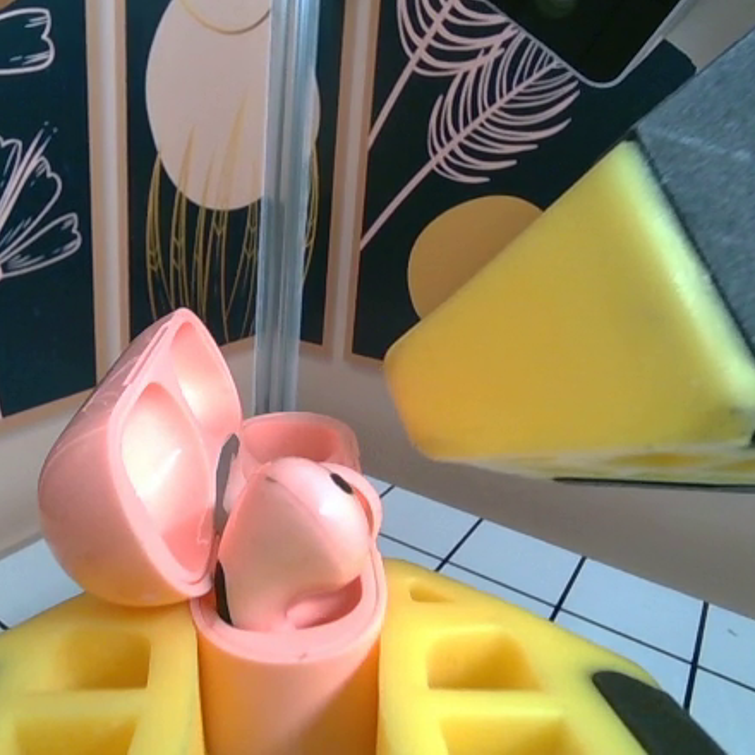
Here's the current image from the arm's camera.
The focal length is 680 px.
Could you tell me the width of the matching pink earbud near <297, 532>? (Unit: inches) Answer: 0.6 inches
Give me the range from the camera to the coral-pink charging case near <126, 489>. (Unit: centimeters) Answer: 6.2 centimeters
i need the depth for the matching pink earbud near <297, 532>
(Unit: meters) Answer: 0.066 meters
